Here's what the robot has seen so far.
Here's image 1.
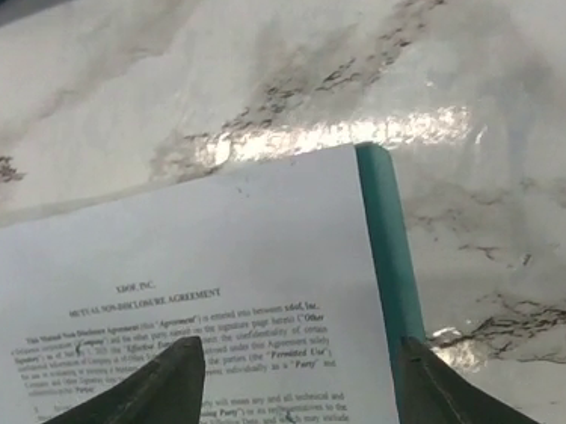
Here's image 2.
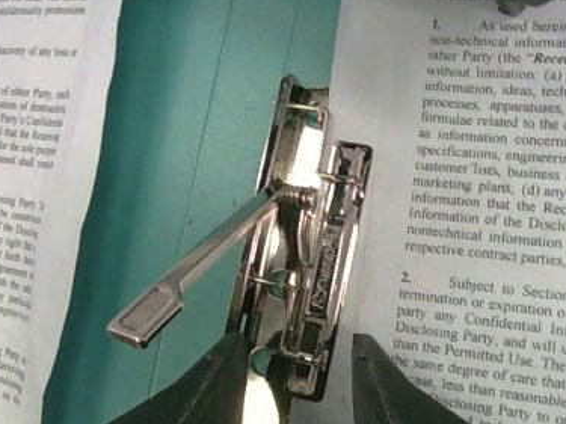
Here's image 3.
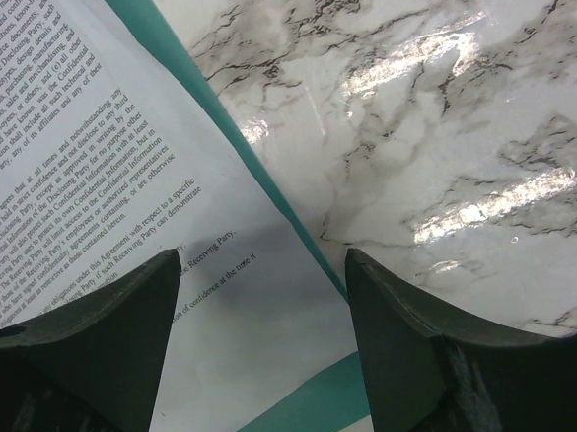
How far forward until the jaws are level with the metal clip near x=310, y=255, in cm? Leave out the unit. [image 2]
2.6
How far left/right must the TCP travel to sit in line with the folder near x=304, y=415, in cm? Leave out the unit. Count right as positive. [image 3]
1.8
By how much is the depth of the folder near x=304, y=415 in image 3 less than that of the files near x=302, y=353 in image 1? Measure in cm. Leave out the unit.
5.0
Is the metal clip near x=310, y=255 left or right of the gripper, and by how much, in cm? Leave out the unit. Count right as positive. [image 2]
0.3
